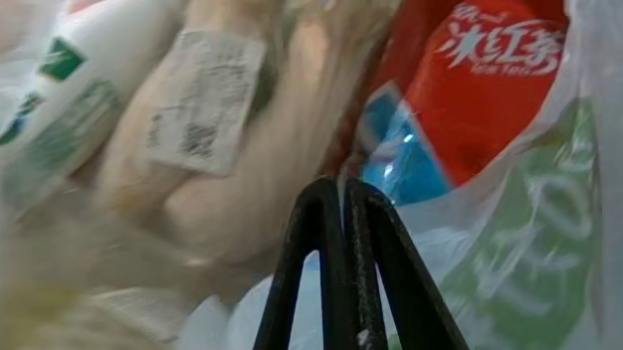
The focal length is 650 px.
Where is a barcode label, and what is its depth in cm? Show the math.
Position in the image: (201, 108)
Edges: (184, 168), (223, 33)
Apparent span = √((223 − 184)² + (168 − 33)²) = 141 px
Real span ≈ 6.2 cm
Distance from the camera = focal length × real span ÷ apparent span = 650 × 6.2 ÷ 141 = 28.6 cm
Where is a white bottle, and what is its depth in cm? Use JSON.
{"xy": [112, 39], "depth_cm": 29.5}
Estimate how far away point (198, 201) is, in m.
0.266
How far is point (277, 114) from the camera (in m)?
0.271
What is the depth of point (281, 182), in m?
0.265
